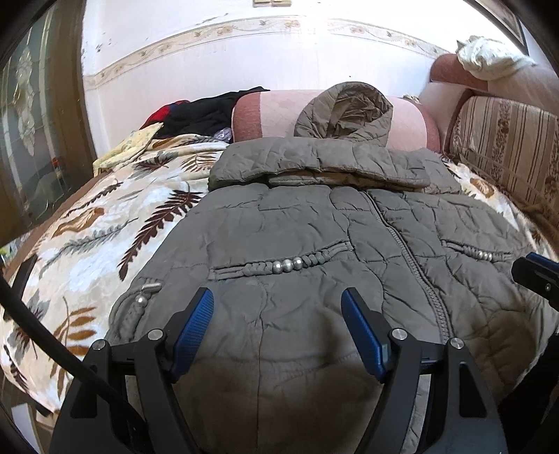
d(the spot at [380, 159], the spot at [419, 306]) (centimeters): 27.5
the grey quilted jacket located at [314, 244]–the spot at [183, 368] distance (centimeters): 16.0
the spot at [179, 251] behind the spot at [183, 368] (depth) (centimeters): 13.1
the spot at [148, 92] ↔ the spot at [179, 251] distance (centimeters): 104.3
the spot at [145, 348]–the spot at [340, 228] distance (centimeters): 20.5
